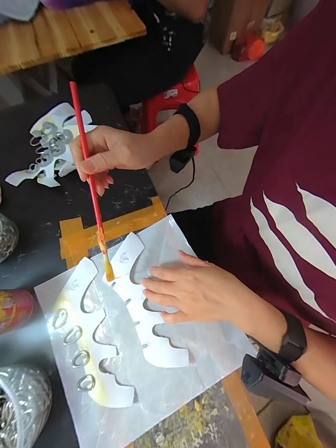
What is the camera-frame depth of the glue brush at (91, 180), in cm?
22.8
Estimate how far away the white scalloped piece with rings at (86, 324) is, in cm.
27.8
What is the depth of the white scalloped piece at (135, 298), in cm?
29.1
